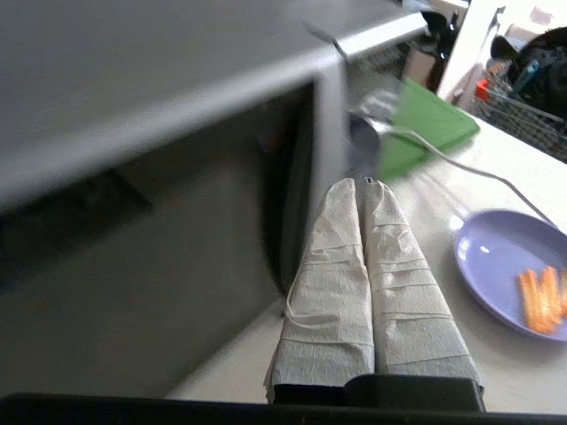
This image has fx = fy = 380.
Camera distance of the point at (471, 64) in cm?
120.2 centimetres
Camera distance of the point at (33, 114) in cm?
15.7 centimetres
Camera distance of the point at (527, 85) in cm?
103.6 centimetres
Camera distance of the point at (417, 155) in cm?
61.1 centimetres
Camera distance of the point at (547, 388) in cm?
37.9 centimetres
